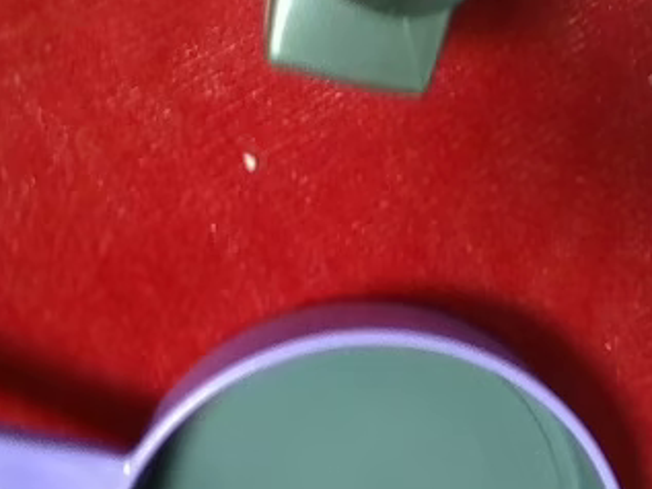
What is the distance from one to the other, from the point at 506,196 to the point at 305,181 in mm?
58

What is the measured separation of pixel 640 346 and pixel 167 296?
0.14 m

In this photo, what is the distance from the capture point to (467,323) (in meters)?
0.36

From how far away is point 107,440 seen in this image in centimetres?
36.7

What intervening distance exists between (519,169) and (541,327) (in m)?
0.05

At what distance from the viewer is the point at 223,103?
0.34 meters

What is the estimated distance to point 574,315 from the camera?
365mm

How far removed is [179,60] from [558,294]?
5.02 inches

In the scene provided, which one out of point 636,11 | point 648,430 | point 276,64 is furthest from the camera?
point 648,430

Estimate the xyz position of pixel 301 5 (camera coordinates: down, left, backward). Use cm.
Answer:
(-4.7, 0.5, -24.1)

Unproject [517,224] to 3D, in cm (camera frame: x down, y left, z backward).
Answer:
(-0.6, -5.5, -35.7)

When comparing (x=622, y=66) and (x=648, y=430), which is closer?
(x=622, y=66)

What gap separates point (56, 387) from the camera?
14.23 inches

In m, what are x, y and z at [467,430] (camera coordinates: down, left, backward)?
(0.055, -0.042, -0.371)

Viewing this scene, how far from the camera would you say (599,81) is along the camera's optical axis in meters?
0.35

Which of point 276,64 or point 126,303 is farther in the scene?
point 126,303

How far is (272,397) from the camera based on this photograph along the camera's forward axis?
14.35 inches

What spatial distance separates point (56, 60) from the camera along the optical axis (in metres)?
0.34

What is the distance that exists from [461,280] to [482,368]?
2.7 cm

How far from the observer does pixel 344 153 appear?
34.9cm

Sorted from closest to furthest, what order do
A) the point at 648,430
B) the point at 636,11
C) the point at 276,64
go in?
1. the point at 276,64
2. the point at 636,11
3. the point at 648,430

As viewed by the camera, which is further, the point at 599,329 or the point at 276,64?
the point at 599,329

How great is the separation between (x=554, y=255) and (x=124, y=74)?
132mm
